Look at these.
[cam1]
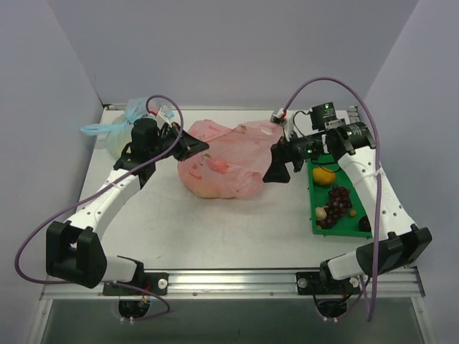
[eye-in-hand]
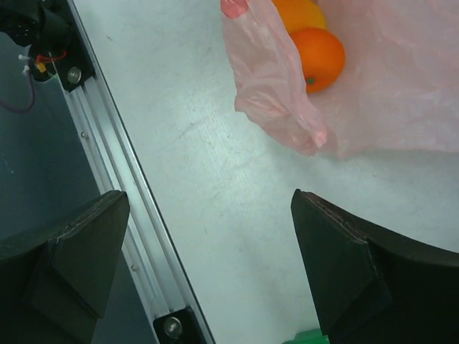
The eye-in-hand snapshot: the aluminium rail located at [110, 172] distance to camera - 511 millimetres
